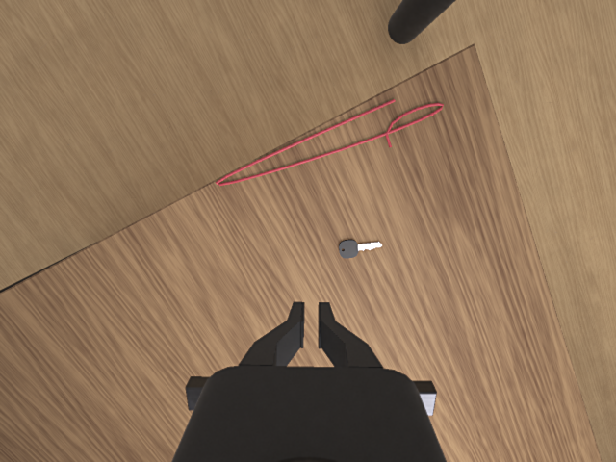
Q1. Which one is less deep in the scene, point (33, 213) or the key at (354, 247)? Format: JSON
A1. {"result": "key at (354, 247)"}

Q2. Which one is less deep in the scene, point (314, 176) or point (166, 411)? Format: JSON
A2. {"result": "point (314, 176)"}

Q3. Which one is less deep in the scene, point (201, 54) or point (515, 368)? Format: JSON
A3. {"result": "point (515, 368)"}

Q4. Which one is less deep in the scene, point (323, 139) or point (88, 174)? Format: JSON
A4. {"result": "point (323, 139)"}

Q5. Give the 3D distance separating point (88, 174) and the key at (354, 247). (Unit: metres) Format: JSON
A5. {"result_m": 1.008}

